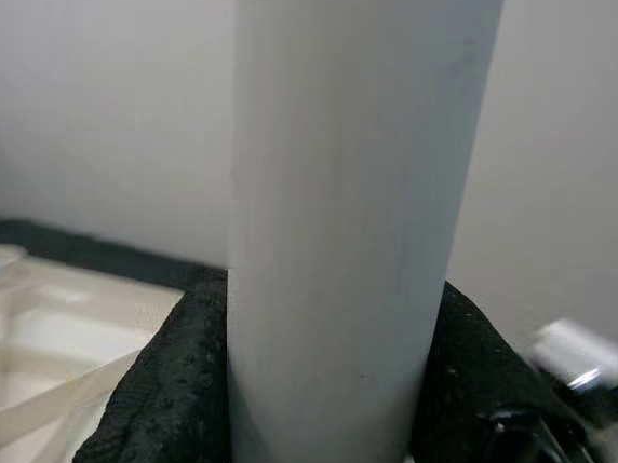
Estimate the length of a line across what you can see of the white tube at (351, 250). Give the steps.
Physical span ≈ 3.1 cm
Edge pixels: (231, 247), (448, 253)
Span in pixels = √((448 − 231)² + (253 − 247)²) = 217 px
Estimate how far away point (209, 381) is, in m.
0.061
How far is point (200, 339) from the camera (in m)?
0.065
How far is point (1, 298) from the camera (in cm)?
48.2
